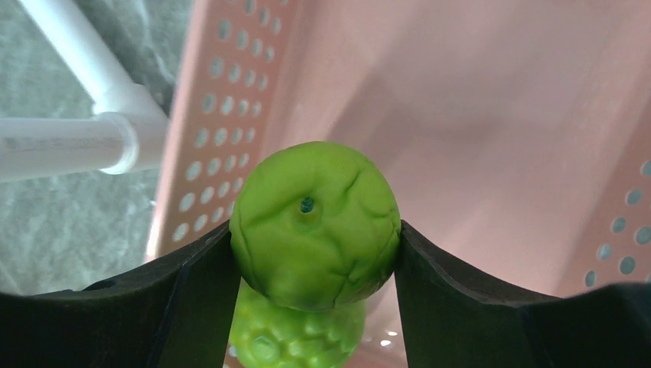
What's the camera depth reading for the bumpy green fruit near x=295, y=337? (Unit: millimeters) Answer: 145 mm.
the depth at point x=556, y=24? (Unit: millimeters) Answer: 168 mm.
Point x=233, y=284 or point x=546, y=113: which one is nearer the camera? Answer: Point x=233, y=284.
When you look at this picture and think about how far things are from the camera, which would you say is nearer, point x=60, y=51 or point x=133, y=132? Answer: Point x=133, y=132.
So is point x=358, y=129 further from the camera than 300 mm, would you say? True or false? Answer: False.
The bumpy green fruit near x=295, y=337 and point x=556, y=24: distance? (Unit: millimeters) Answer: 199 mm.
is point x=386, y=132 further away than 300 mm from cam
True or false? Answer: False.
